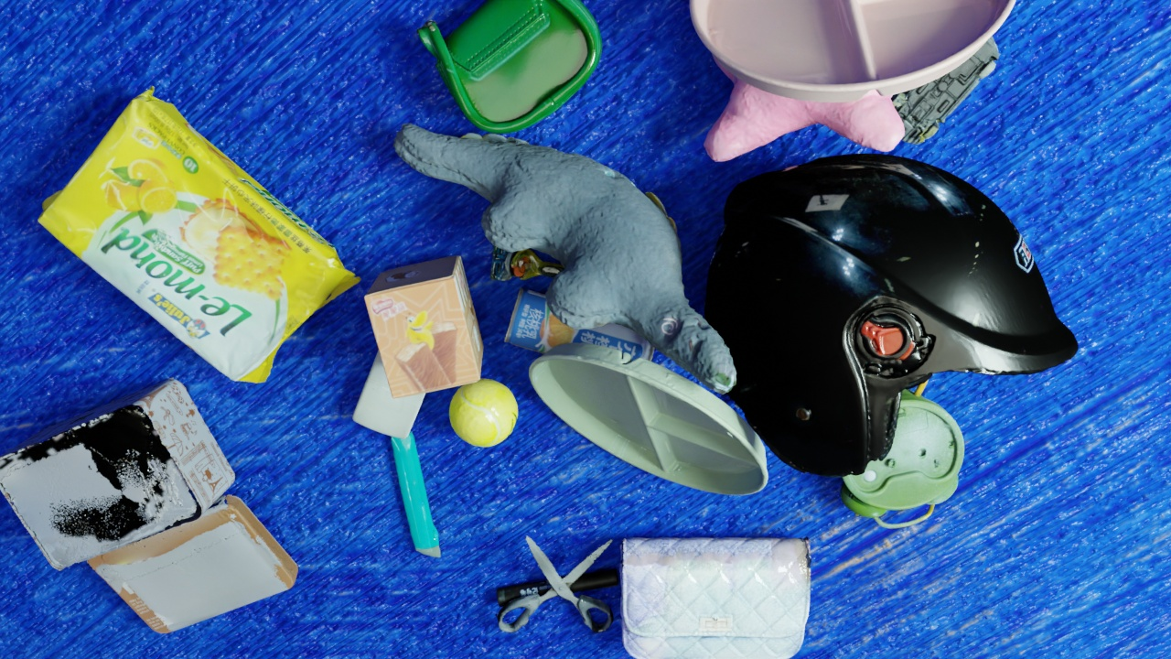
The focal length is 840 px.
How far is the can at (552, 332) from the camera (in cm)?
78.2
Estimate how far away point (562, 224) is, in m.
0.654
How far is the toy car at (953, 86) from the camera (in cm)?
71.1
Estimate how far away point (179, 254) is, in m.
0.717
